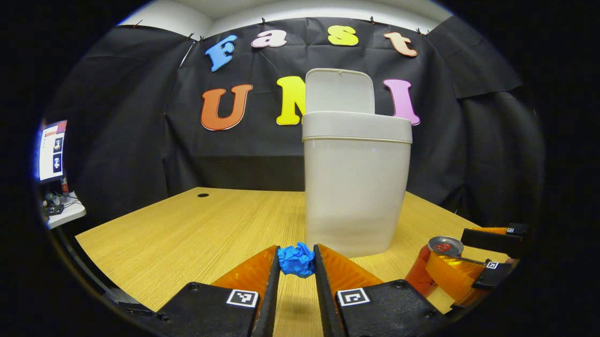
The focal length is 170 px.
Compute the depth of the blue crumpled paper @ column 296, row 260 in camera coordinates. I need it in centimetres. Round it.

Approx. 12 cm

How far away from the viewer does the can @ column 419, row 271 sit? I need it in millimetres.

Approx. 130 mm

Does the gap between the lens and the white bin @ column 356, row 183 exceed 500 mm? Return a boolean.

False

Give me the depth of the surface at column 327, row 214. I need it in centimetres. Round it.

Approx. 27 cm

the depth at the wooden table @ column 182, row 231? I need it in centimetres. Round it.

Approx. 35 cm

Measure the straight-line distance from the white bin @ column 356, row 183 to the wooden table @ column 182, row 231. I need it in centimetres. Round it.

Approx. 44 cm

